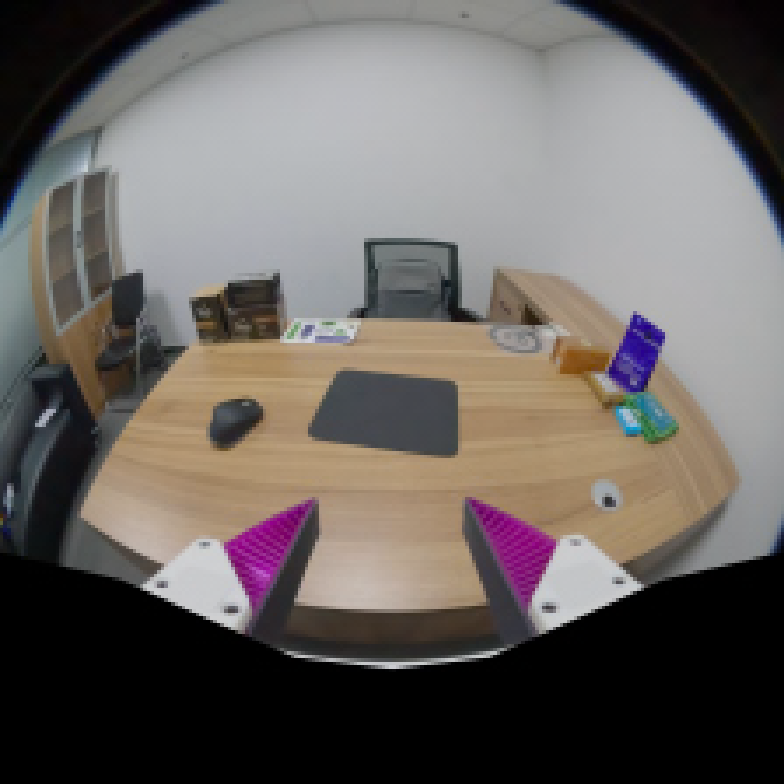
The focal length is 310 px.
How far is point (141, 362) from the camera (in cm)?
188.8
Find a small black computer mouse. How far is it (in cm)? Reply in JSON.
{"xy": [236, 421], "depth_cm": 46.9}
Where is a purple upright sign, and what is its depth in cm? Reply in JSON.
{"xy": [635, 351], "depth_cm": 60.8}
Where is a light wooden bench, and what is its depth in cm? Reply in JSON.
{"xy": [211, 498], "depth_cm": 38.2}
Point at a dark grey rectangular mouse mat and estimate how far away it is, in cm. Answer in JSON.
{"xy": [386, 411], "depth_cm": 55.9}
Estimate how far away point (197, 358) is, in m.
0.686
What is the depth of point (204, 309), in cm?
67.8
